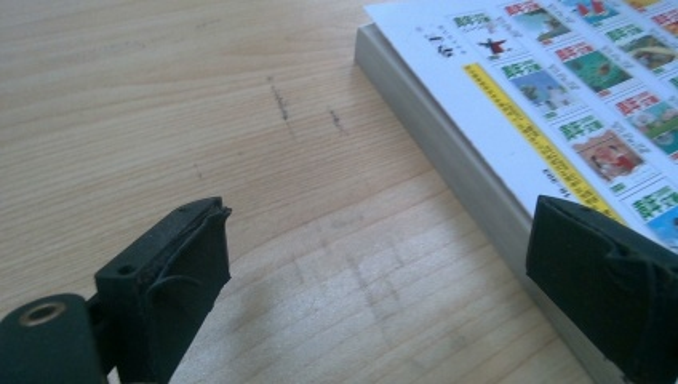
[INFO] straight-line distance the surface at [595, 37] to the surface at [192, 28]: 8.1 in
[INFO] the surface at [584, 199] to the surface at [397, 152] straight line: 2.8 in
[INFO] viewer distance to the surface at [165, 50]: 7.0 in
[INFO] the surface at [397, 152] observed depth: 5.9 in
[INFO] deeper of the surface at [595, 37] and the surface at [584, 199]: the surface at [595, 37]
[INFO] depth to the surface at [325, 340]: 4.4 in
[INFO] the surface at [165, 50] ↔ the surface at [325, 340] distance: 6.4 in
